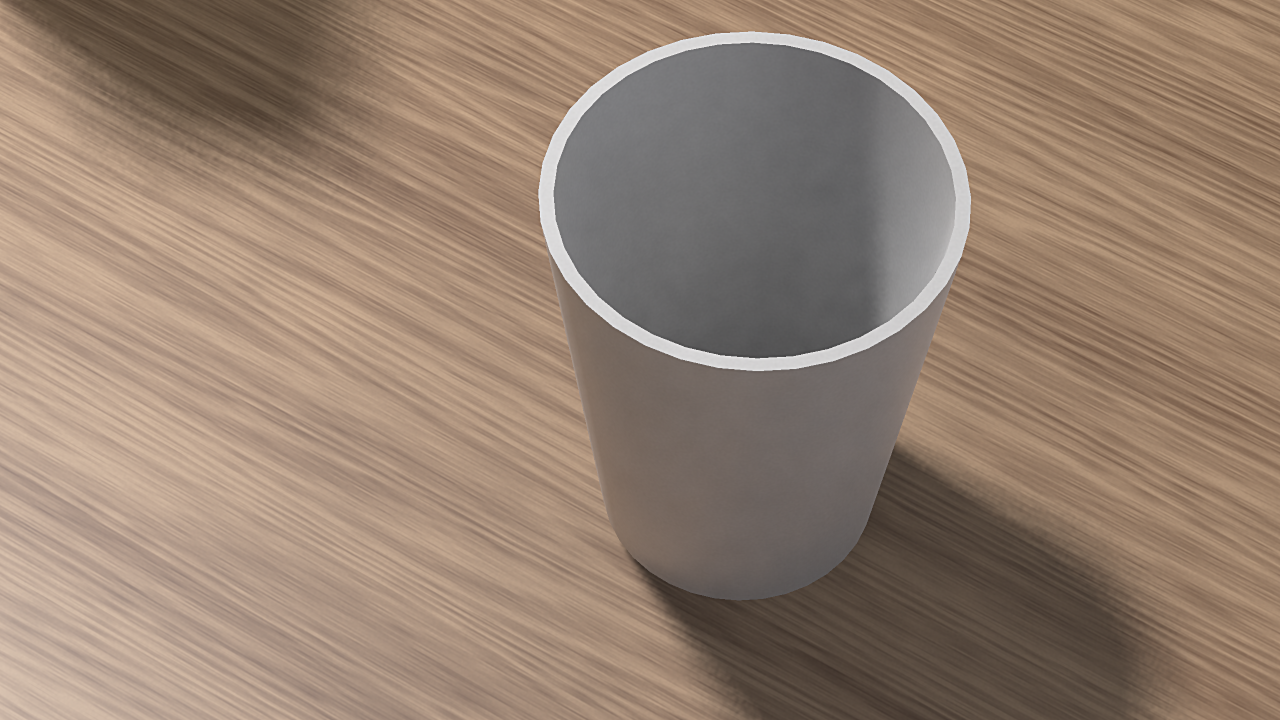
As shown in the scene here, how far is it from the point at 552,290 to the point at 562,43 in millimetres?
75

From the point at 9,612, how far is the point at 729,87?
0.633 feet

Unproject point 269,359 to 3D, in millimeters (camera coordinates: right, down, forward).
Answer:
(-84, 0, 801)

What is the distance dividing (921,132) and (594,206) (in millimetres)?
70

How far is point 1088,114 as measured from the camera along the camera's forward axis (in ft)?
2.775

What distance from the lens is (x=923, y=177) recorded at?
717 mm

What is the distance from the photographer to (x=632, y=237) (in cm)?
74.8

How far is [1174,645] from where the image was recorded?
75.9 cm

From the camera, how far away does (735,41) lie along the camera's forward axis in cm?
72.1

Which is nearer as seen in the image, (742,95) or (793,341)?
(742,95)

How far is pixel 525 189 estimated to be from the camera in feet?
2.725

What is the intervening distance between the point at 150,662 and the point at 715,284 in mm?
147

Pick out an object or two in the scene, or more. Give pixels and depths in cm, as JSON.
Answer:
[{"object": "cup", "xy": [749, 259], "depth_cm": 76.7}]

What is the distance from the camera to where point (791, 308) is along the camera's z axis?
0.775 meters

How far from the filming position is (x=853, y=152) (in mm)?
734

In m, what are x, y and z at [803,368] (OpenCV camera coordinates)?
(0.031, 0.002, 0.674)

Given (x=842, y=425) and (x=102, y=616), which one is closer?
(x=842, y=425)

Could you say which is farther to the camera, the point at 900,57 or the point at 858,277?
the point at 900,57
